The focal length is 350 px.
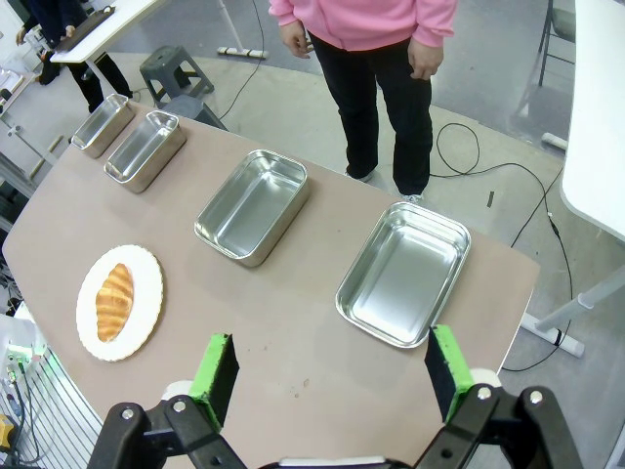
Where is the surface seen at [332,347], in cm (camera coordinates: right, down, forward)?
(2.7, 14.7, 47.4)

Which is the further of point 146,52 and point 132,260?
point 146,52

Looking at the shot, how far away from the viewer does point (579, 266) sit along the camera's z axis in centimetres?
122.2

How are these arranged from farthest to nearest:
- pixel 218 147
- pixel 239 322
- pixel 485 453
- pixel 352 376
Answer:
1. pixel 485 453
2. pixel 218 147
3. pixel 239 322
4. pixel 352 376

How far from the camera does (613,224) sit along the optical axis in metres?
0.448

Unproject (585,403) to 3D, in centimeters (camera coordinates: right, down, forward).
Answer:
(106.5, 63.2, 97.5)

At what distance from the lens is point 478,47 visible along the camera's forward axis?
6.288 feet

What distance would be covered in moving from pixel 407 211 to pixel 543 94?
74.68 inches

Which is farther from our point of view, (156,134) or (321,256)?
(156,134)

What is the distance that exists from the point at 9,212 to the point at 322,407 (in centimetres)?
243.7

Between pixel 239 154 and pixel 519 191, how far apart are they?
136.4 cm

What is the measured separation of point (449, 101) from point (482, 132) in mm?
281

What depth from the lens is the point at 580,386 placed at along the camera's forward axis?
1.010 m

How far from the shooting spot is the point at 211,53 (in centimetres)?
243.4

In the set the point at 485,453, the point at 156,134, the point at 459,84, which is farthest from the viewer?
the point at 459,84

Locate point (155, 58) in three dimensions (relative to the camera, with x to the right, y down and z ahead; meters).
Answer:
(-0.964, -1.123, 1.809)

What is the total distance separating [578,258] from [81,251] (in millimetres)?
1772

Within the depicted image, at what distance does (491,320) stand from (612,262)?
1331mm

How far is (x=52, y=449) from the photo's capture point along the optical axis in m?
0.606

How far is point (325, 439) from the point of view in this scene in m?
0.419

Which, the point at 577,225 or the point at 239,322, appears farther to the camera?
the point at 577,225

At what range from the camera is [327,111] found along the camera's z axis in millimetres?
1915

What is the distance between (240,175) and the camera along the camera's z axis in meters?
0.589
